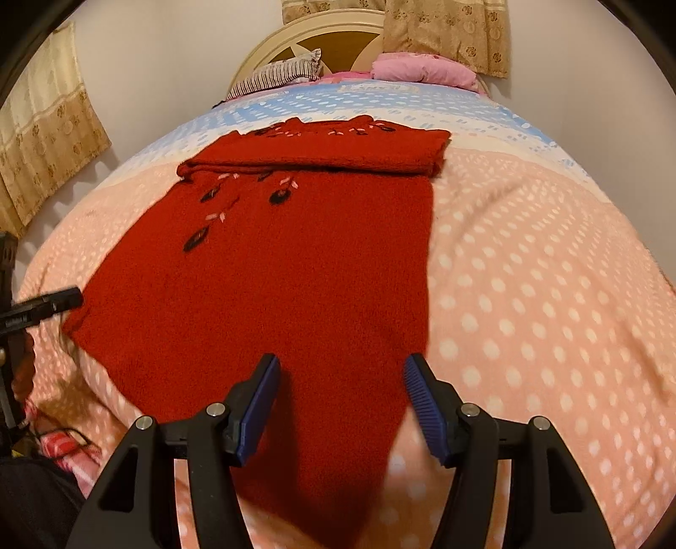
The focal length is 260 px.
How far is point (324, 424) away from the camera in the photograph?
0.356 ft

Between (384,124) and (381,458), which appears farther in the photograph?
(384,124)

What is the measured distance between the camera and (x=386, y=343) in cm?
12.8

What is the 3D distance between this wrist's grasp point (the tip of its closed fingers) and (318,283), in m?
0.052

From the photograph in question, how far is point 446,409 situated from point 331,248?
0.416ft

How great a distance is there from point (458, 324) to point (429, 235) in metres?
0.071

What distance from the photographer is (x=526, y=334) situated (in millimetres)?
121

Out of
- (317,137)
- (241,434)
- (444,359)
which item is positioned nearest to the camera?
(241,434)

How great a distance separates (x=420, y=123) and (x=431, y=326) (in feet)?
1.407

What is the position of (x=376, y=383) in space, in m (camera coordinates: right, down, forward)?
(0.017, 0.043, 0.118)

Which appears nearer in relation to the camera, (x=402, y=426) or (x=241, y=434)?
(x=241, y=434)

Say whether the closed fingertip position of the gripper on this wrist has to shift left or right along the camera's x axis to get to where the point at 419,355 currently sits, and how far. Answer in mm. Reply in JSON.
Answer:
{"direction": "right", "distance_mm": 33}

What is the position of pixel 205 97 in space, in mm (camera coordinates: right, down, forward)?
(-1159, -1657, 1536)

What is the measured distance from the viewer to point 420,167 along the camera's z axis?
0.772 feet

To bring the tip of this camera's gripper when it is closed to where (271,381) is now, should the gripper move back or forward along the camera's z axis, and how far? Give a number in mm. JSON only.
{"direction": "back", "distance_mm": 31}

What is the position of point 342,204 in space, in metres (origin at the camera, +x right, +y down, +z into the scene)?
(0.001, -0.073, 0.209)

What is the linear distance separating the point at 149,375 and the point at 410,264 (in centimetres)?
18.0

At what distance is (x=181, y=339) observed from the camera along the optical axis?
141 millimetres

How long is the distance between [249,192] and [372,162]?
0.132 metres

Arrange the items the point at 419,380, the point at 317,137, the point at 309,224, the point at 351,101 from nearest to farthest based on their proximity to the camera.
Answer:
the point at 419,380, the point at 309,224, the point at 317,137, the point at 351,101

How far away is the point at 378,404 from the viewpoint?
112mm

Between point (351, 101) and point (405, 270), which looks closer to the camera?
point (405, 270)

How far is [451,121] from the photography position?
0.402m

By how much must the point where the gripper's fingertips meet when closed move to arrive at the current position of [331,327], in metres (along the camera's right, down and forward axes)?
(-0.006, -0.018, 0.008)

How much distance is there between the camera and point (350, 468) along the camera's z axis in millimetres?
95

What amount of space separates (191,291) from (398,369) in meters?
0.149

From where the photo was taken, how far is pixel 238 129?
50.5cm
